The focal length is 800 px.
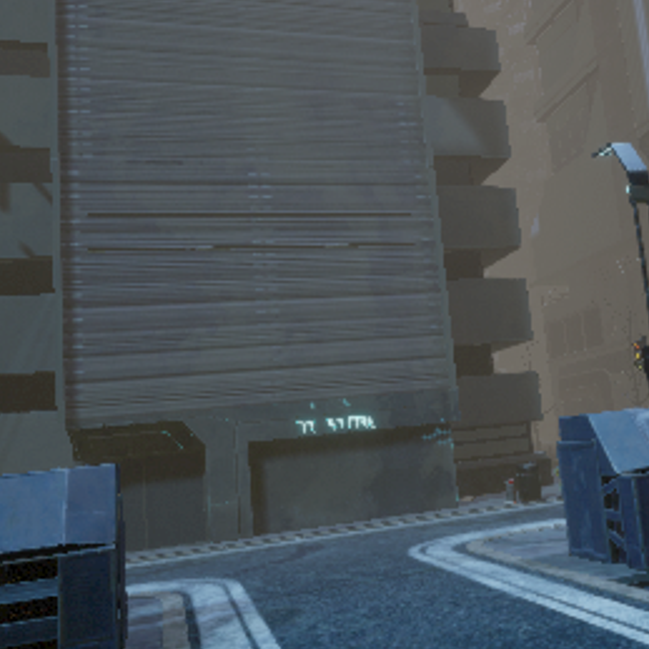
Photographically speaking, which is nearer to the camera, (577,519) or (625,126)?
(577,519)

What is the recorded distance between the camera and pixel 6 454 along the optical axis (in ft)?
70.5

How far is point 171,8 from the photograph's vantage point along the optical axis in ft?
68.6

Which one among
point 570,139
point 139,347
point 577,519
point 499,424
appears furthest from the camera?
point 570,139

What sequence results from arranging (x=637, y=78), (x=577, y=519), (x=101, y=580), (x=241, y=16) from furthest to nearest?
(x=637, y=78), (x=241, y=16), (x=577, y=519), (x=101, y=580)

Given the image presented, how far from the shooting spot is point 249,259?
2023 cm

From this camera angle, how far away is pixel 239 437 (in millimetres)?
19513

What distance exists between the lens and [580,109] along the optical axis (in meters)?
50.5

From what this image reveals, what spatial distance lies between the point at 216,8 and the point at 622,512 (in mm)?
16711

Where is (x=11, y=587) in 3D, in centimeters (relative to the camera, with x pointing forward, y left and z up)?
(842, 289, -250)

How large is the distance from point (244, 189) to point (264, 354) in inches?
164

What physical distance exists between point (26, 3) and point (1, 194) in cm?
548

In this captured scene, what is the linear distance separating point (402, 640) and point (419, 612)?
1165mm

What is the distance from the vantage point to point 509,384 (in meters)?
24.1

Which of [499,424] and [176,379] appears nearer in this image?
[176,379]

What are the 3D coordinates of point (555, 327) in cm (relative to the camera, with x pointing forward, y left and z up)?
(5521, -1668, -12)

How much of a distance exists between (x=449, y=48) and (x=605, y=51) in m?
25.4

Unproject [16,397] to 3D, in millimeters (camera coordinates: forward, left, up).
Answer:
(22229, 7582, -1790)

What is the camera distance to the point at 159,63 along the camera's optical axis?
20614mm

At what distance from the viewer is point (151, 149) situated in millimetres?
20252

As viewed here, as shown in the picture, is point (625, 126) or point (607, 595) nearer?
point (607, 595)

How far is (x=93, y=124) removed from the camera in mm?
20108

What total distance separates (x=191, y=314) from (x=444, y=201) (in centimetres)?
914
